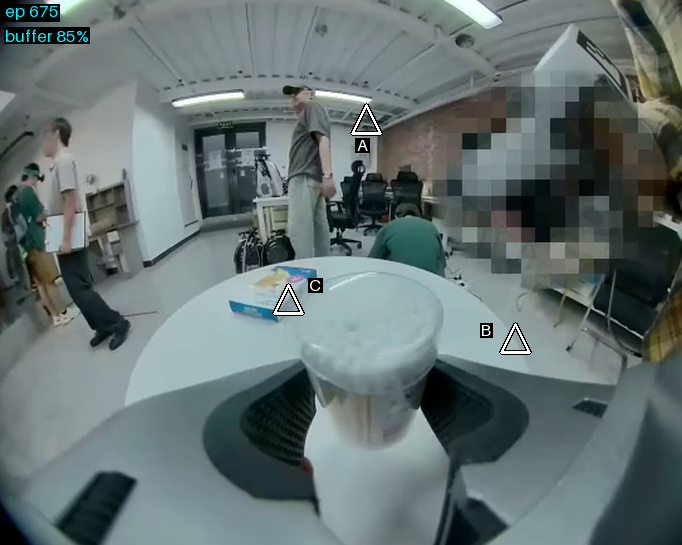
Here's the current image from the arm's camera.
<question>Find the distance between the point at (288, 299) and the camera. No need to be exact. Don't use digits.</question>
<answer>Twenty-seven centimetres</answer>
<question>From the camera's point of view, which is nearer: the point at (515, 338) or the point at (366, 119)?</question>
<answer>The point at (515, 338)</answer>
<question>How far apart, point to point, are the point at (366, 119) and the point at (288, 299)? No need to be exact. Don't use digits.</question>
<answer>Five hundred fifty-eight centimetres</answer>
